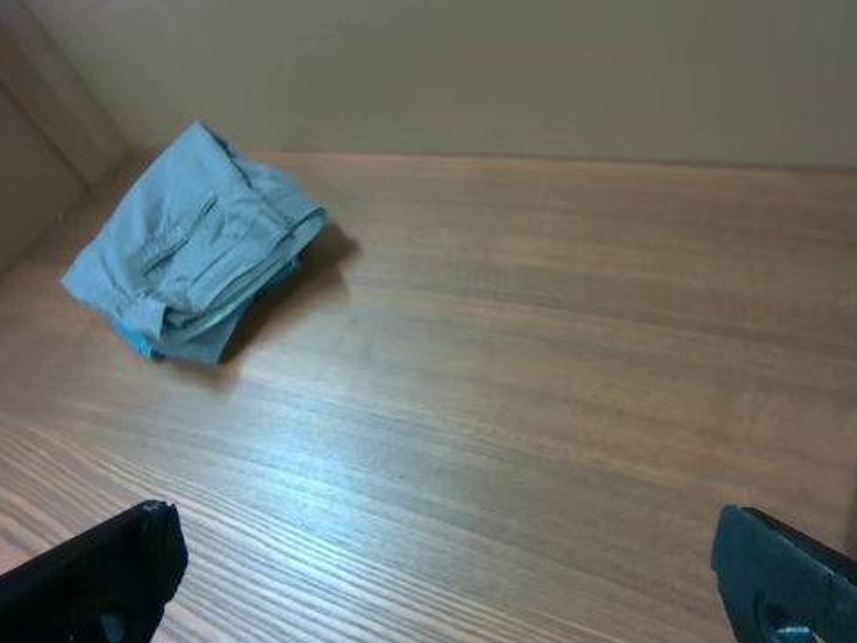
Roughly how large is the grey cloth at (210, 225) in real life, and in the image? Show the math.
Real size ≈ 23.8 cm
Endpoints: (125, 327), (262, 165)
Size in the image = √((262 - 125)² + (327 - 165)²) = 212 px
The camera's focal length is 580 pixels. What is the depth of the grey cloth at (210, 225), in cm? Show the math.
Distance from the camera = focal length · real size / size in the image = 580 · 23.8 / 212 = 65.1 cm
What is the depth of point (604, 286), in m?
0.58
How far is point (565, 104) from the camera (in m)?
0.65
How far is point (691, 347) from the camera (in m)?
0.51
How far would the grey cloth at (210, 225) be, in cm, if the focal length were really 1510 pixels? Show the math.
Distance from the camera = focal length · real size / size in the image = 1510 · 23.8 / 212 = 169.5 cm
